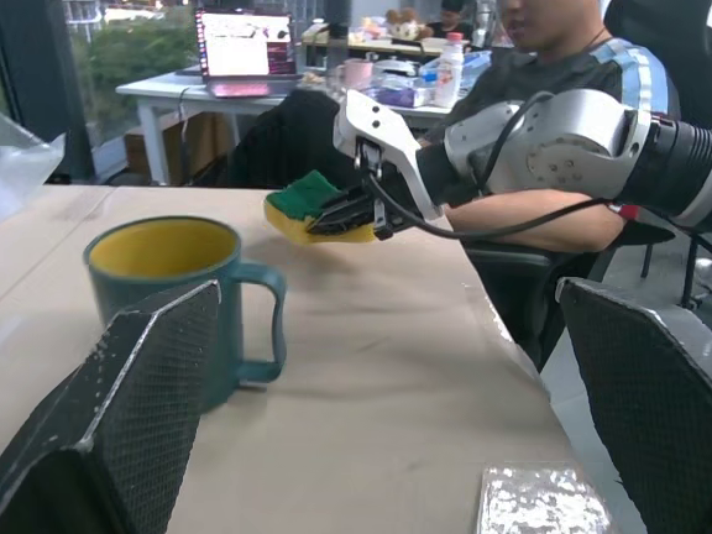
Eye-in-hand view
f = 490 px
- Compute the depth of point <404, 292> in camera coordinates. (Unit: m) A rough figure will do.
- About 0.41 metres
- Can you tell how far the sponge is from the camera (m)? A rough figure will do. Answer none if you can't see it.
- About 0.44 metres
